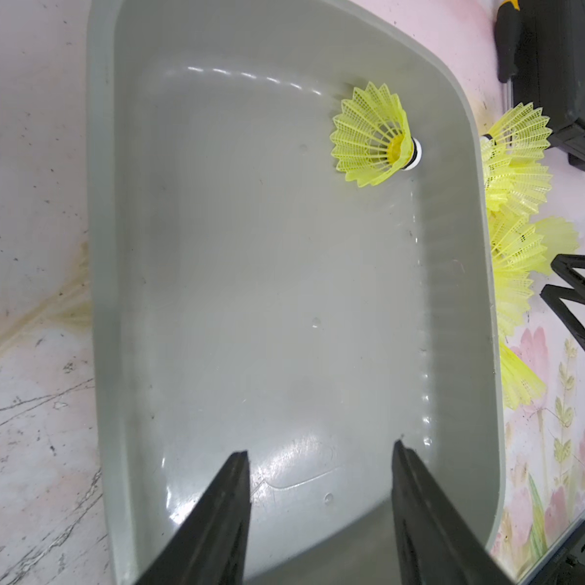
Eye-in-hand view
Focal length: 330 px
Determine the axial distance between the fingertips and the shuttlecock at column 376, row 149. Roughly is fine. Roughly 20 cm.
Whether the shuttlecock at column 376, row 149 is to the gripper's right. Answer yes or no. Yes
